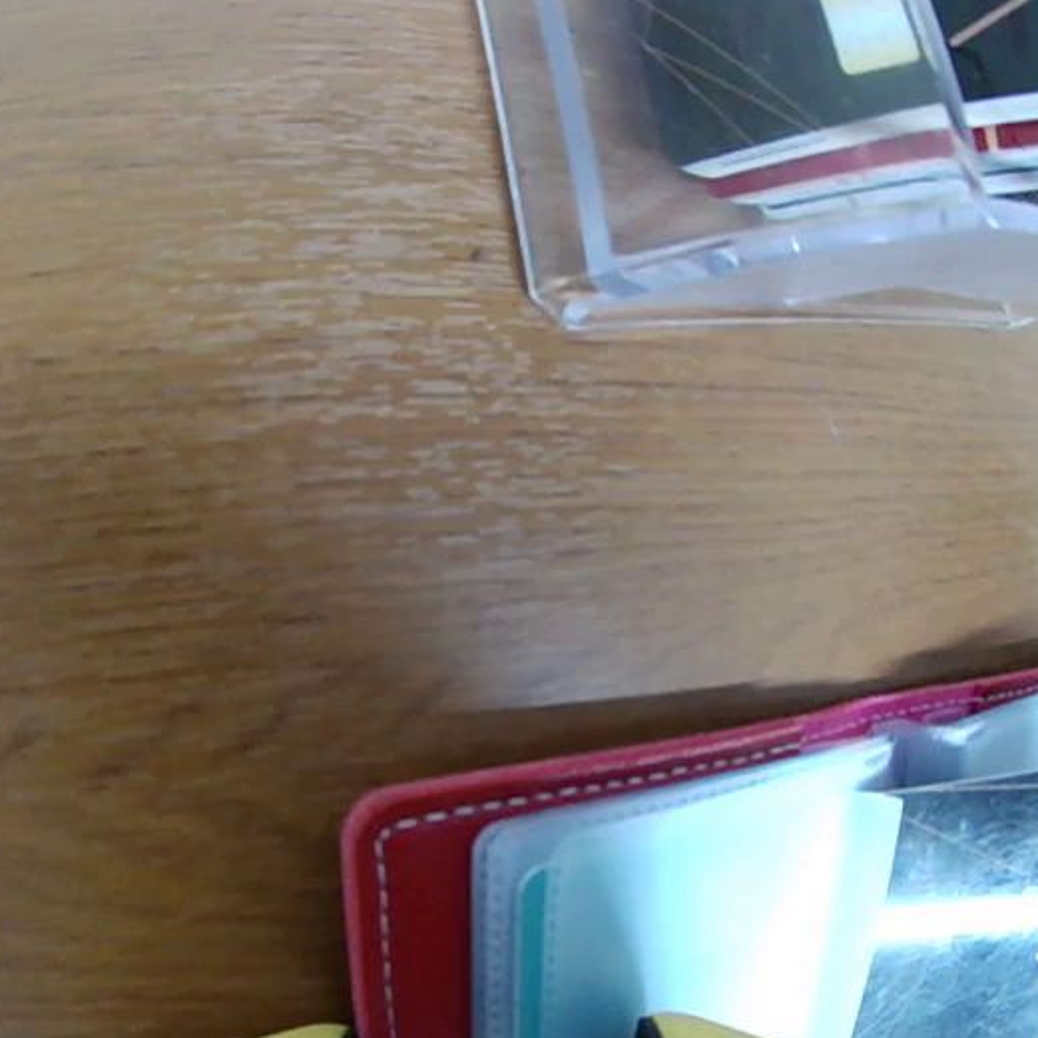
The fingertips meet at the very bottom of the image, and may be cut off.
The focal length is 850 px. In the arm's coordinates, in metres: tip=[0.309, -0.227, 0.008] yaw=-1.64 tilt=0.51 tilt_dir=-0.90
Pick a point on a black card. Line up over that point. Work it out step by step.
Black card: at (987, 949)
Spot straight below the gripper: (529, 1034)
Gap right in the image ≈ 0.070 m
Gap up in the image ≈ -0.003 m
Image right, in the arm's axes = (cos(yaw), sin(yaw)) = (cos(-1.64), sin(-1.64)) = (-0.069, -0.998)
Image up, in the arm's axes = (-sin(yaw), cos(yaw)) = (0.998, -0.069)
Move = gap right × image right + gap up × image up = 0.070 × (-0.069, -0.998) + (-0.003) × (0.998, -0.069) = (-0.008, -0.070) m
New position = tip + move = (0.309, -0.227) + (-0.008, -0.070) = (0.301, -0.297) m
Length of the move = √((-0.008)² + (-0.070)²) = 0.070 m
Lined up already (within 0.02 m)? 0.070 ≥ 0.02, so no
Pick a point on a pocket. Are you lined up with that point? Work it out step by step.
Pocket: at (684, 933)
Spot straight below the gripper: (529, 1034)
Gap right in the image ≈ 0.018 m
Gap up in the image ≈ 0.011 m
Image right, in the arm's axes = (cos(yaw), sin(yaw)) = (cos(-1.64), sin(-1.64)) = (-0.069, -0.998)
Image up, in the arm's axes = (-sin(yaw), cos(yaw)) = (0.998, -0.069)
Move = gap right × image right + gap up × image up = 0.018 × (-0.069, -0.998) + 0.011 × (0.998, -0.069) = (0.010, -0.019) m
New position = tip + move = (0.309, -0.227) + (0.010, -0.019) = (0.319, -0.246) m
Length of the move = √(0.010² + (-0.019)²) = 0.021 m
Lined up (within 0.02 m)? 0.021 ≥ 0.02, so no
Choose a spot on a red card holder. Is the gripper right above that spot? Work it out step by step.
Red card holder: at (417, 893)
Spot straight below the gripper: (529, 1034)
Gap right in the image ≈ -0.014 m
Gap up in the image ≈ 0.022 m
Image right, in the arm's axes = (cos(yaw), sin(yaw)) = (cos(-1.64), sin(-1.64)) = (-0.069, -0.998)
Image up, in the arm's axes = (-sin(yaw), cos(yaw)) = (0.998, -0.069)
Move = gap right × image right + gap up × image up = -0.014 × (-0.069, -0.998) + 0.022 × (0.998, -0.069) = (0.023, 0.012) m
New position = tip + move = (0.309, -0.227) + (0.023, 0.012) = (0.332, -0.215) m
Length of the move = √(0.023² + 0.012²) = 0.026 m
Lined up (within 0.02 m)? 0.026 ≥ 0.02, so no
